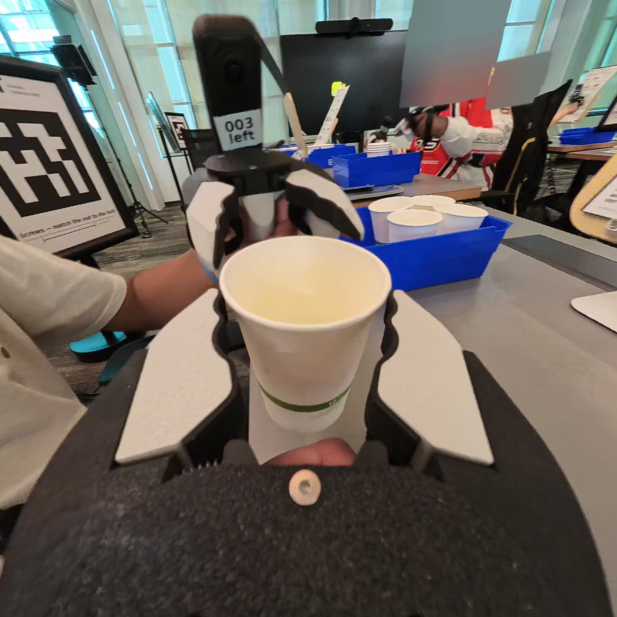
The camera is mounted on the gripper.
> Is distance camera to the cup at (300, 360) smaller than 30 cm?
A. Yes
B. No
A
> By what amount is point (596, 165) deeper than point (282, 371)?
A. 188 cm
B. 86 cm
A
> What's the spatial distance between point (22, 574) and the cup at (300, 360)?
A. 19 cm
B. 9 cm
B
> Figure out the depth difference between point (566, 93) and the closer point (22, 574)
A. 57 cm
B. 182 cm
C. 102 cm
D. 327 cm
C
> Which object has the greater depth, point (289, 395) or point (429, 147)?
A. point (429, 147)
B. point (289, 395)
A
